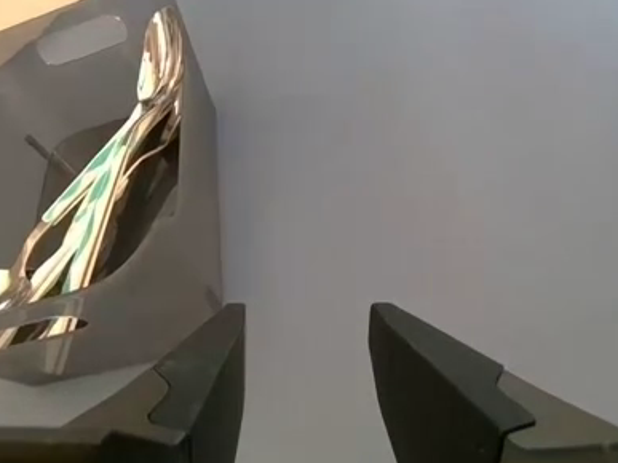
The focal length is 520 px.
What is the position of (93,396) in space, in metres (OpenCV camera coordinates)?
(-0.105, 0.080, 0.241)

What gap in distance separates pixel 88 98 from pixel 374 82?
0.182 metres

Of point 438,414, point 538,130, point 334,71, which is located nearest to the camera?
point 438,414

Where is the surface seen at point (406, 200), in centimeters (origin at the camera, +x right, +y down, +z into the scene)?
(4.7, -1.5, 25.8)

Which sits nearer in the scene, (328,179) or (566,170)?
(566,170)

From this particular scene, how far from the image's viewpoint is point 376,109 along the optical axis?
11.58 inches

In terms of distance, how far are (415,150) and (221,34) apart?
18.4 cm

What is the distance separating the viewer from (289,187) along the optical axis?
0.918 feet

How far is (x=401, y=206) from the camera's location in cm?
25.7

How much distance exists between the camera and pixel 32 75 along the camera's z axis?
0.305 meters

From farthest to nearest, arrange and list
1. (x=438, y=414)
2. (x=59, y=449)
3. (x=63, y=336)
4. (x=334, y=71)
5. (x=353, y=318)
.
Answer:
(x=334, y=71), (x=353, y=318), (x=63, y=336), (x=438, y=414), (x=59, y=449)

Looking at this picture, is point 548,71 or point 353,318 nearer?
point 353,318

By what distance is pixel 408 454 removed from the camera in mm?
88

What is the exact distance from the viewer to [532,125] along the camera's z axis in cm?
26.4

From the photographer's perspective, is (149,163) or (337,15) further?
(337,15)

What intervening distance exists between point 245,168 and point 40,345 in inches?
5.65

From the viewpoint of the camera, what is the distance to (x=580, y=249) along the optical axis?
226 mm

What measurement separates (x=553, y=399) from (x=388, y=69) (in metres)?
0.266

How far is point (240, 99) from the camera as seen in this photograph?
1.074 feet

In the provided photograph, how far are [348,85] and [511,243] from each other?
0.135m

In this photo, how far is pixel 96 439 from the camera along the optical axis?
34mm

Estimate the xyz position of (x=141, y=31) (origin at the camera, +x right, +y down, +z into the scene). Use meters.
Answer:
(-0.099, -0.118, 0.294)

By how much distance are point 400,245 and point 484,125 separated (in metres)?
0.080
